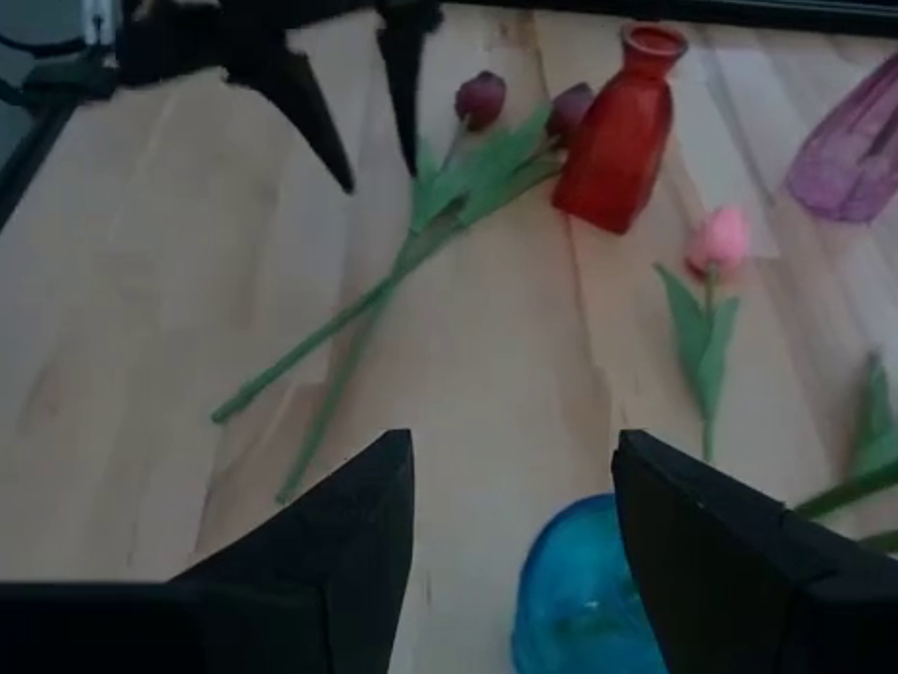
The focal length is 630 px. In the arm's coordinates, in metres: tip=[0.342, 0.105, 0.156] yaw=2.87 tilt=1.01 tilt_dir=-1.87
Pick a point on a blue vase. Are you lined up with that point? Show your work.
Blue vase: pixel (584, 649)
Going straight down, the gripper lands at: (467, 657)
Error right in the image ≈ 0.029 m
Error up in the image ≈ -0.013 m
Image right, in the arm's axes = (cos(yaw), sin(yaw)) = (cos(2.87), sin(2.87)) = (-0.963, 0.268)
Image up, in the arm's axes = (-sin(yaw), cos(yaw)) = (-0.268, -0.963)
Move = error right × image right + error up × image up = 0.029 × (-0.963, 0.268) + (-0.013) × (-0.268, -0.963) = (-0.024, 0.020) m
Target = tip + move = (0.342, 0.105) + (-0.024, 0.020) = (0.318, 0.125) m
Length of the move = √((-0.024)² + 0.020²) = 0.031 m
Lined up (within 0.02 m)? 0.031 ≥ 0.02, so no
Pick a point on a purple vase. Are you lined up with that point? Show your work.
Purple vase: pixel (850, 168)
Going straight down, the gripper lands at: (467, 657)
Error right in the image ≈ 0.247 m
Error up in the image ≈ 0.284 m
Image right, in the arm's axes = (cos(yaw), sin(yaw)) = (cos(2.87), sin(2.87)) = (-0.963, 0.268)
Image up, in the arm's axes = (-sin(yaw), cos(yaw)) = (-0.268, -0.963)
Move = error right × image right + error up × image up = 0.247 × (-0.963, 0.268) + 0.284 × (-0.268, -0.963) = (-0.314, -0.207) m
Target = tip + move = (0.342, 0.105) + (-0.314, -0.207) = (0.028, -0.102) m
Length of the move = √((-0.314)² + (-0.207)²) = 0.376 m
Lined up (within 0.02 m)? 0.376 ≥ 0.02, so no
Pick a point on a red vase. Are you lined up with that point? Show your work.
Red vase: pixel (611, 168)
Going straight down, the gripper lands at: (467, 657)
Error right in the image ≈ 0.083 m
Error up in the image ≈ 0.256 m
Image right, in the arm's axes = (cos(yaw), sin(yaw)) = (cos(2.87), sin(2.87)) = (-0.963, 0.268)
Image up, in the arm's axes = (-sin(yaw), cos(yaw)) = (-0.268, -0.963)
Move = error right × image right + error up × image up = 0.083 × (-0.963, 0.268) + 0.256 × (-0.268, -0.963) = (-0.149, -0.224) m
Target = tip + move = (0.342, 0.105) + (-0.149, -0.224) = (0.193, -0.119) m
Length of the move = √((-0.149)² + (-0.224)²) = 0.269 m
Lined up (within 0.02 m)? 0.269 ≥ 0.02, so no
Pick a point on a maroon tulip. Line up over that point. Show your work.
Maroon tulip: pixel (482, 93)
Going straight down, the gripper lands at: (467, 657)
Error right in the image ≈ 0.010 m
Error up in the image ≈ 0.348 m
Image right, in the arm's axes = (cos(yaw), sin(yaw)) = (cos(2.87), sin(2.87)) = (-0.963, 0.268)
Image up, in the arm's axes = (-sin(yaw), cos(yaw)) = (-0.268, -0.963)
Move = error right × image right + error up × image up = 0.010 × (-0.963, 0.268) + 0.348 × (-0.268, -0.963) = (-0.103, -0.332) m
Target = tip + move = (0.342, 0.105) + (-0.103, -0.332) = (0.239, -0.227) m
Length of the move = √((-0.103)² + (-0.332)²) = 0.348 m
Lined up to begin with (within 0.02 m)? 0.348 ≥ 0.02, so no
